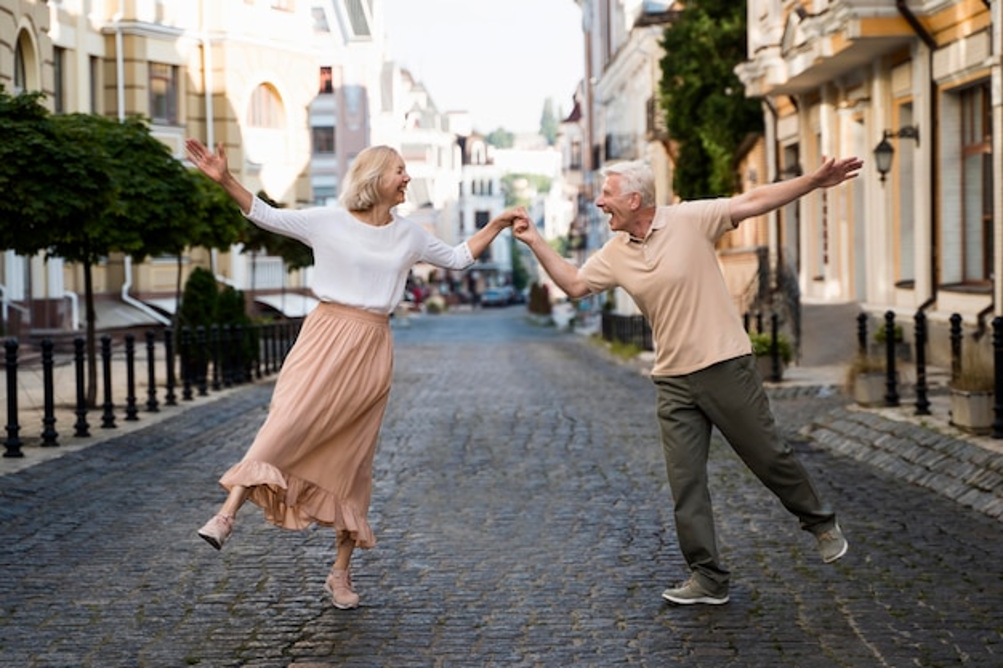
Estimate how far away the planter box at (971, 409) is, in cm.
1166.4
